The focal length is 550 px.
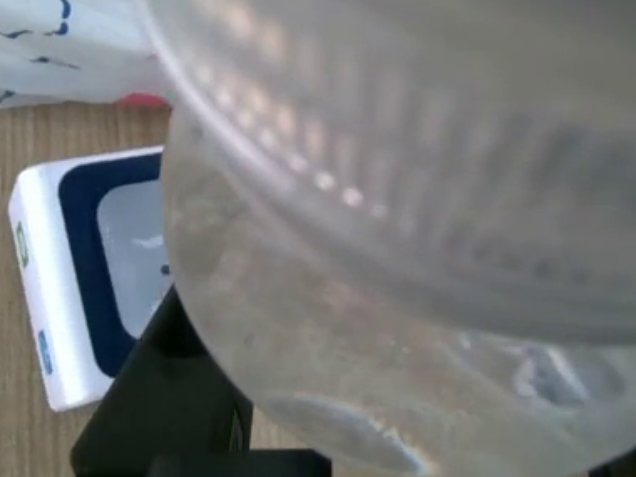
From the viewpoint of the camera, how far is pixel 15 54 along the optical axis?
224 mm

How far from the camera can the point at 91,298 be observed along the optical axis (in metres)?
0.216

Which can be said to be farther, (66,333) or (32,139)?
(32,139)

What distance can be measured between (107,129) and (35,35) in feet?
0.252

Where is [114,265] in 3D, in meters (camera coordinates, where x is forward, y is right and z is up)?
(0.221, -0.080, -0.010)

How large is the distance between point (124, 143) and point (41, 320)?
0.351ft

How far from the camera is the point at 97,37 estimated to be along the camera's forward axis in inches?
8.55

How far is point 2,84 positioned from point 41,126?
1.25 inches

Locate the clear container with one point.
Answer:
[486, 168]

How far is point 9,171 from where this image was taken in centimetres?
26.3

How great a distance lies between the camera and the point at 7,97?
258mm

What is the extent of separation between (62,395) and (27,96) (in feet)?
0.456

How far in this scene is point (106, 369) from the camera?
21.3 centimetres

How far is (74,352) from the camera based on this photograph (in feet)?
0.688

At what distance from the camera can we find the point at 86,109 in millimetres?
286

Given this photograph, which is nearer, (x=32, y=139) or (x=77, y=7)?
(x=77, y=7)

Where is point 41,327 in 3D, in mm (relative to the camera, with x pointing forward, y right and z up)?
(224, -109, -35)
